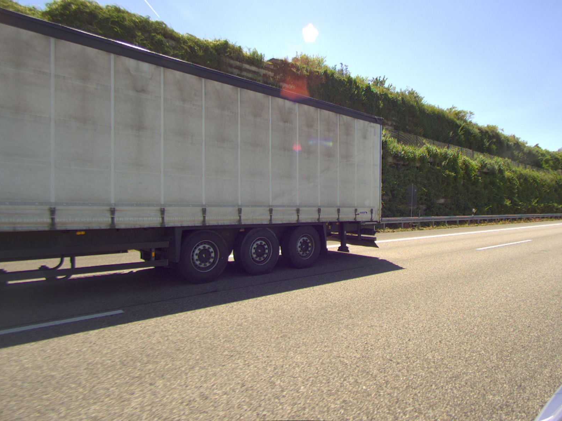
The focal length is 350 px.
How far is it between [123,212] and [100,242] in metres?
0.79

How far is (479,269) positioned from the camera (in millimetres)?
7950

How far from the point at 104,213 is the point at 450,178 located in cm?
3253

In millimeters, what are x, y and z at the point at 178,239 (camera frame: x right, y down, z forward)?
(-1971, 531, 6824)

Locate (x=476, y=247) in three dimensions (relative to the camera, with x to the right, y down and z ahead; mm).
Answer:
(6994, 1276, 12184)

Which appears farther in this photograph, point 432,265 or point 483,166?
point 483,166

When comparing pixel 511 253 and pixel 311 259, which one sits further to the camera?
pixel 511 253

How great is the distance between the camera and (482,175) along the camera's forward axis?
35820 mm

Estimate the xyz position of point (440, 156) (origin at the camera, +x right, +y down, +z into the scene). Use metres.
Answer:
(15.07, -4.92, 32.18)

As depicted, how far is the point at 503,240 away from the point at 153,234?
14441 millimetres

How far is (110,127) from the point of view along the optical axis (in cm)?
570

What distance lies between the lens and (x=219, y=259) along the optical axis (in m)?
7.06

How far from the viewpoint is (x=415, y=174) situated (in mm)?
28720

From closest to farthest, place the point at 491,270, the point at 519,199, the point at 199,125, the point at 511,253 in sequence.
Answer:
the point at 199,125, the point at 491,270, the point at 511,253, the point at 519,199

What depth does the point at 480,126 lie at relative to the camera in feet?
168

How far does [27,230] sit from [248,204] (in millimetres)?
3667

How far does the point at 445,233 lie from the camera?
59.1ft

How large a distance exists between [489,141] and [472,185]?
2130cm

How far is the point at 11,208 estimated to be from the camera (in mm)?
4939

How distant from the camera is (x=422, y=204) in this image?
28.8 m

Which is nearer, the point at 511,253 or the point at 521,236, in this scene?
the point at 511,253

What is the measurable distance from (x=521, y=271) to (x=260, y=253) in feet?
19.4

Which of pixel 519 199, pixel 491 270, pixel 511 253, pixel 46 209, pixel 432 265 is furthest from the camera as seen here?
pixel 519 199
